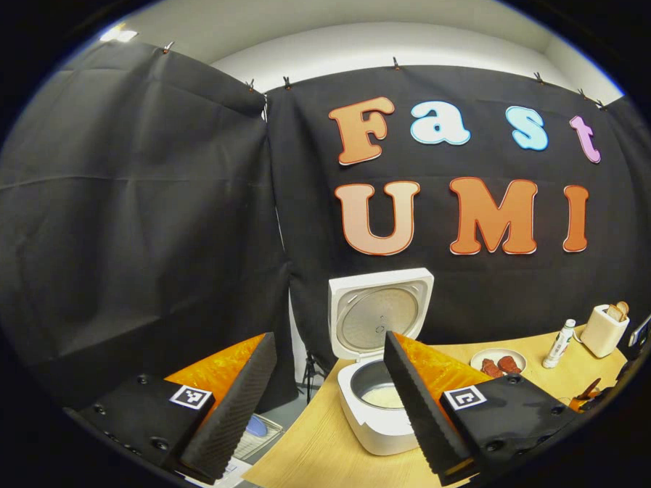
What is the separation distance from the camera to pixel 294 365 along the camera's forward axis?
3.719 ft

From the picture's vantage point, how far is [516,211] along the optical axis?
632 mm

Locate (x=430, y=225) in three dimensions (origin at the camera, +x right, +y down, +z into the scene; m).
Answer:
(0.382, -0.075, 0.786)

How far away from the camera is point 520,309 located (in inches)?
25.21

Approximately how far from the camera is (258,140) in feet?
3.13

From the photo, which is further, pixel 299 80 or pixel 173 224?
pixel 299 80

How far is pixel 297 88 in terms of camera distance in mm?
960

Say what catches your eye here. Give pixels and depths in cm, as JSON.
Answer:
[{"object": "open cooker", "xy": [375, 406], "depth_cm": 34.7}]

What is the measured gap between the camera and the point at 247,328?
0.76 meters

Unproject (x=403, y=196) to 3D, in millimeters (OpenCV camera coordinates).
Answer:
(292, -203, 814)

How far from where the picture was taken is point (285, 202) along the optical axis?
1.03 m

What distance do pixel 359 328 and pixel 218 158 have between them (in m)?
0.77

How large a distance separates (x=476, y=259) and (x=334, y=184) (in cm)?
66.0

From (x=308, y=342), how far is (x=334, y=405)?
0.62 meters

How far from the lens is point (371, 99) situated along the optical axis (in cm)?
82.1

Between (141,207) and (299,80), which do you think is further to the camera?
(299,80)

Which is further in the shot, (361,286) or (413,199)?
(413,199)

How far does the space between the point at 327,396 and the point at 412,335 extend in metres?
0.32
